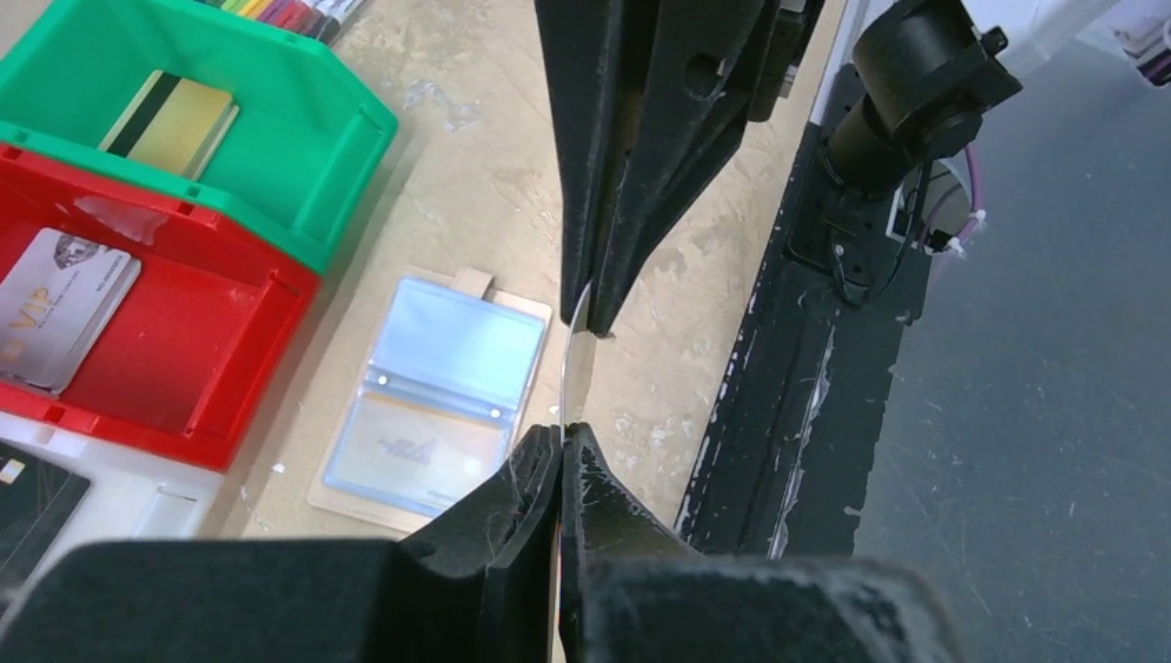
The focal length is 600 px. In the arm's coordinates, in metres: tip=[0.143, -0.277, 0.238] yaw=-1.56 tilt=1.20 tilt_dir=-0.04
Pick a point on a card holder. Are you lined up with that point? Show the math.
Card holder: at (432, 420)
Where the gripper would land if lowered straight down: (531, 512)
Error right in the picture ≈ -0.061 m
Error up in the picture ≈ 0.053 m
Picture right, in the arm's axes = (cos(yaw), sin(yaw)) = (cos(-1.56), sin(-1.56)) = (0.011, -1.000)
Picture up, in the arm's axes = (-sin(yaw), cos(yaw)) = (1.000, 0.011)
Move = error right * picture right + error up * picture up = -0.061 * (0.011, -1.000) + 0.053 * (1.000, 0.011) = (0.052, 0.062) m
New position = tip + move = (0.143, -0.277) + (0.052, 0.062) = (0.195, -0.215) m
Distance to move = sqrt(0.052^2 + 0.062^2) = 0.081 m
Lined up (within 0.02 m)? 0.081 >= 0.02, so no
